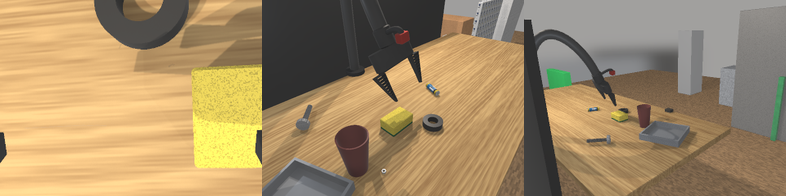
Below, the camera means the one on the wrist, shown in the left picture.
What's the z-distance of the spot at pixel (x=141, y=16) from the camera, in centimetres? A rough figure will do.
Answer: Looks like 26cm.
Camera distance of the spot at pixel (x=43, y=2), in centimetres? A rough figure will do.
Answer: Roughly 28cm.
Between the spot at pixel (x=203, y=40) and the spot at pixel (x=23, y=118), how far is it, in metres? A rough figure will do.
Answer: Looks like 0.14m.
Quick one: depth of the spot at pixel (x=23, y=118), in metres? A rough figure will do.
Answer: 0.27m.
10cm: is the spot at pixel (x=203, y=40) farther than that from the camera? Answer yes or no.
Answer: yes
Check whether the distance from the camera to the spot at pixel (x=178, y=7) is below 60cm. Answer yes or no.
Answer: yes
